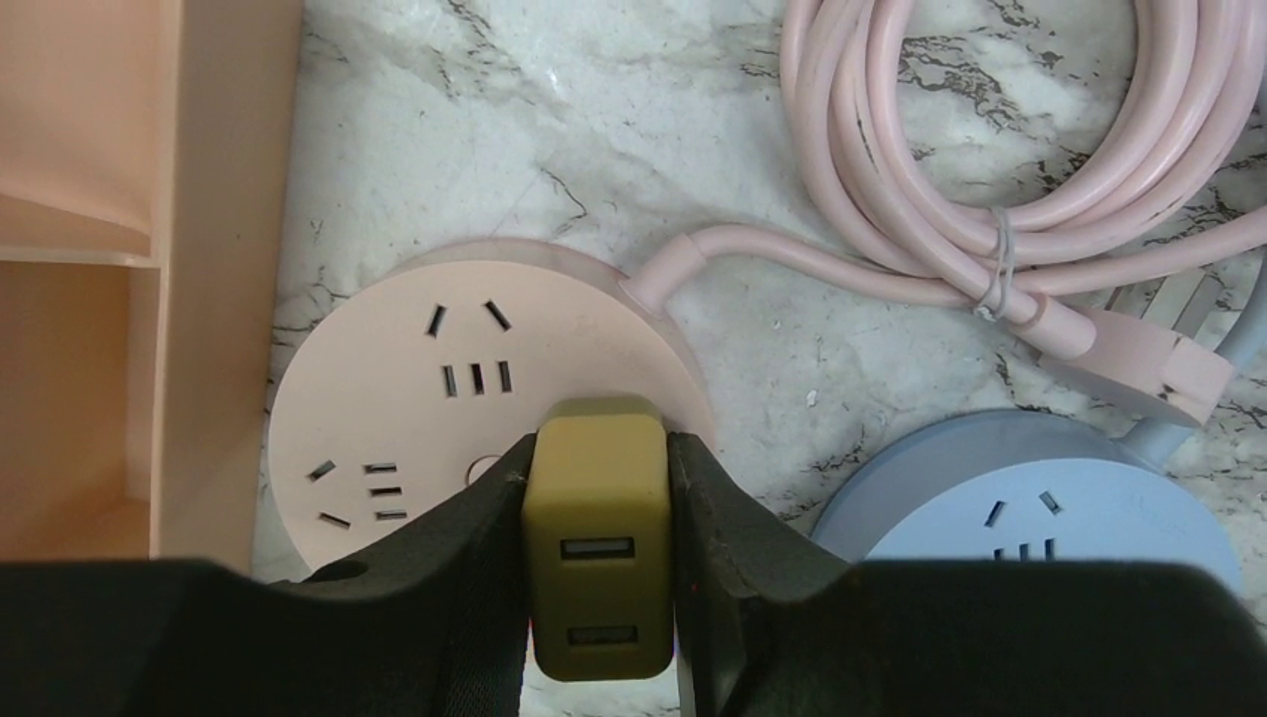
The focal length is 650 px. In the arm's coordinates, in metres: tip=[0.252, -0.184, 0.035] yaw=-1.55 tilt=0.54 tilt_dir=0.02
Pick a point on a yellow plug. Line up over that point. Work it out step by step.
Yellow plug: at (595, 501)
Spot straight below the gripper: (607, 447)
Error right in the picture ≈ -0.001 m
Error up in the picture ≈ 0.008 m (as if seen from straight overhead; perspective puts the point's pixel below the landing spot)
Picture right, in the arm's axes = (cos(yaw), sin(yaw)) = (cos(-1.55), sin(-1.55)) = (0.021, -1.000)
Picture up, in the arm's axes = (-sin(yaw), cos(yaw)) = (1.000, 0.021)
Move = error right × picture right + error up × picture up = -0.001 × (0.021, -1.000) + 0.008 × (1.000, 0.021) = (0.008, 0.001) m
Target = tip + move = (0.252, -0.184) + (0.008, 0.001) = (0.260, -0.183) m
Distance to move = √(0.008² + 0.001²) = 0.008 m
Lined up to begin with (within 0.02 m)? 0.008 < 0.02, so yes
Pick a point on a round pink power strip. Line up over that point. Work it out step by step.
Round pink power strip: at (499, 329)
Spot straight below the gripper: (607, 447)
Error right in the picture ≈ -0.023 m
Error up in the picture ≈ 0.027 m
Picture right, in the arm's axes = (cos(yaw), sin(yaw)) = (cos(-1.55), sin(-1.55)) = (0.021, -1.000)
Picture up, in the arm's axes = (-sin(yaw), cos(yaw)) = (1.000, 0.021)
Move = error right × picture right + error up × picture up = -0.023 × (0.021, -1.000) + 0.027 × (1.000, 0.021) = (0.027, 0.024) m
Target = tip + move = (0.252, -0.184) + (0.027, 0.024) = (0.279, -0.160) m
Distance to move = √(0.027² + 0.024²) = 0.036 m
Lined up to begin with (within 0.02 m)? 0.036 ≥ 0.02, so no
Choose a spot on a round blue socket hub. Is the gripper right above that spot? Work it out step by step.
Round blue socket hub: at (1004, 484)
Spot straight below the gripper: (607, 447)
Error right in the picture ≈ 0.096 m
Error up in the picture ≈ -0.011 m
Picture right, in the arm's axes = (cos(yaw), sin(yaw)) = (cos(-1.55), sin(-1.55)) = (0.021, -1.000)
Picture up, in the arm's axes = (-sin(yaw), cos(yaw)) = (1.000, 0.021)
Move = error right × picture right + error up × picture up = 0.096 × (0.021, -1.000) + (-0.011) × (1.000, 0.021) = (-0.009, -0.096) m
Target = tip + move = (0.252, -0.184) + (-0.009, -0.096) = (0.243, -0.280) m
Distance to move = √((-0.009)² + (-0.096)²) = 0.096 m
Lined up (within 0.02 m)? 0.096 ≥ 0.02, so no
